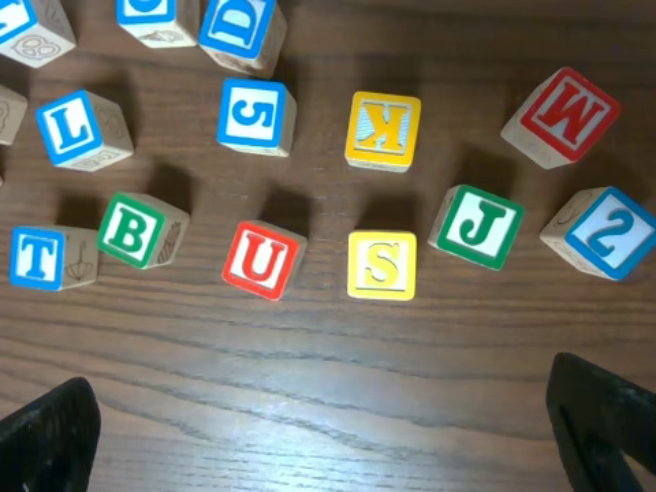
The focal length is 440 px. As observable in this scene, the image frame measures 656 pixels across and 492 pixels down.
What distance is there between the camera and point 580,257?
195 mm

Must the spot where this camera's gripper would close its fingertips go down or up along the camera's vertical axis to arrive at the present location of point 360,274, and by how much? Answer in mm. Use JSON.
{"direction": "up", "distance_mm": 22}

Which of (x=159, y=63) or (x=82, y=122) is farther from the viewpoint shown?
(x=159, y=63)

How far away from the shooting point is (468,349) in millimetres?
229

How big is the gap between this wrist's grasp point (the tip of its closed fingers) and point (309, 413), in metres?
0.155

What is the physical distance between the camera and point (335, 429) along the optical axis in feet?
0.781

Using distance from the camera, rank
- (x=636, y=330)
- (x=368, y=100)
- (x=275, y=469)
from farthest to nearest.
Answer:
(x=275, y=469) > (x=636, y=330) > (x=368, y=100)

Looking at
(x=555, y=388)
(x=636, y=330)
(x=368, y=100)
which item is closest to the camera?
(x=555, y=388)

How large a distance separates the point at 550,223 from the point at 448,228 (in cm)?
5.8

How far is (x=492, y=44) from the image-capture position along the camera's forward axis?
21.9 centimetres

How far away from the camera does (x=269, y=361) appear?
24.0 cm

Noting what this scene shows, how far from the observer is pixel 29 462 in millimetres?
72

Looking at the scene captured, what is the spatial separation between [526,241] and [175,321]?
19.0 centimetres

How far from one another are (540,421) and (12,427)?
0.756 feet

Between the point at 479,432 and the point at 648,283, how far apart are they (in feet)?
0.360

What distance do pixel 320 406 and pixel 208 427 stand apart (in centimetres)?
6.5

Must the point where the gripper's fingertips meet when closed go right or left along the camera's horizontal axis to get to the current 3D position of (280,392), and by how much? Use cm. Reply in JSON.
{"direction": "left", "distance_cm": 2.1}

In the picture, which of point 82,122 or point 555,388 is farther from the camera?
point 82,122

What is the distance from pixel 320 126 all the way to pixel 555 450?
203 mm

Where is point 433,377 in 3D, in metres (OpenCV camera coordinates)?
(0.054, 0.068, 0.231)

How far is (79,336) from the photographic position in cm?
25.1

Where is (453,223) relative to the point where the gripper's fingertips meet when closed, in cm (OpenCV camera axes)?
(5.9, -4.4, 10.1)

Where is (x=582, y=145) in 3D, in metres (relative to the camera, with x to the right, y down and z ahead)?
(0.106, -0.042, 0.188)

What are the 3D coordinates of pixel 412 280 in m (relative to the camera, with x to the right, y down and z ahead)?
(0.037, 0.015, 0.199)

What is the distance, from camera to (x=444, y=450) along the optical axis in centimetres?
23.3

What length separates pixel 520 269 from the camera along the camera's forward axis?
0.734 feet

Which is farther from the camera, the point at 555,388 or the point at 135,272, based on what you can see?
the point at 135,272
